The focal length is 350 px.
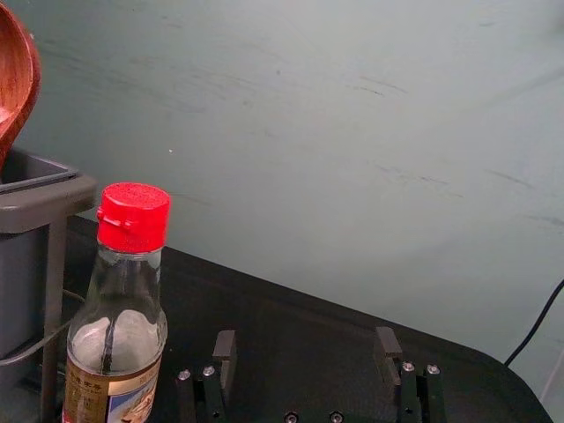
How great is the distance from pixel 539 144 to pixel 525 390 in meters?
0.425

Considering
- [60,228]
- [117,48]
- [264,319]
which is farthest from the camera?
[117,48]

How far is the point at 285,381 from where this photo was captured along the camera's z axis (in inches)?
11.83

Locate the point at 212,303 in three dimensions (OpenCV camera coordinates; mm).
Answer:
(-73, 97, 368)

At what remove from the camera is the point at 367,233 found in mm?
709

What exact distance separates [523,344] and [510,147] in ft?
1.187

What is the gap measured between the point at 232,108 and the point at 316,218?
0.906ft

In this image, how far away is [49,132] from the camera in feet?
2.442

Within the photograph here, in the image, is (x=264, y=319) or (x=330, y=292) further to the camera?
(x=330, y=292)

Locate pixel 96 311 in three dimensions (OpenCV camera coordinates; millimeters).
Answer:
(-89, 48, 166)

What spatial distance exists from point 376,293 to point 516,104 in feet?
1.453

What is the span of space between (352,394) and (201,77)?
0.590m

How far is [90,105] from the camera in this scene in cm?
71.1

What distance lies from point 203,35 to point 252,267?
1.568ft

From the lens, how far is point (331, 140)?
66.2cm

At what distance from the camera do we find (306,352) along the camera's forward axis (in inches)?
13.27

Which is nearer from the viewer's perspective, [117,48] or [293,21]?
[293,21]

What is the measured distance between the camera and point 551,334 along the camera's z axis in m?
0.715

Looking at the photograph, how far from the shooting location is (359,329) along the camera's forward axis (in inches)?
15.56

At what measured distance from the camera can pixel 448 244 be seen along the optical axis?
68.9 centimetres

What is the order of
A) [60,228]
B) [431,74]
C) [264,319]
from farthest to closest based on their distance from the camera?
[431,74]
[264,319]
[60,228]

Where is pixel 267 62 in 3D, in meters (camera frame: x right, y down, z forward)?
(-0.025, -0.276, 0.635)

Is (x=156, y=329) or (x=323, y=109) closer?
(x=156, y=329)
